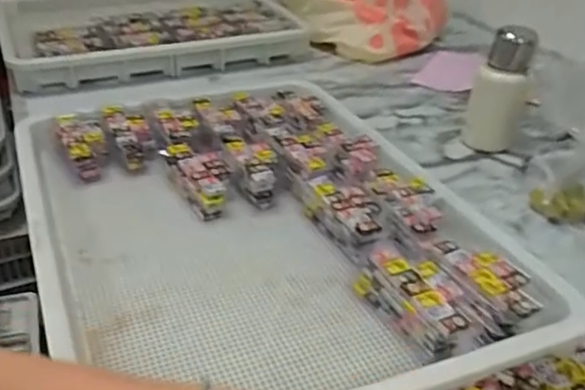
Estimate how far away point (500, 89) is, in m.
0.86
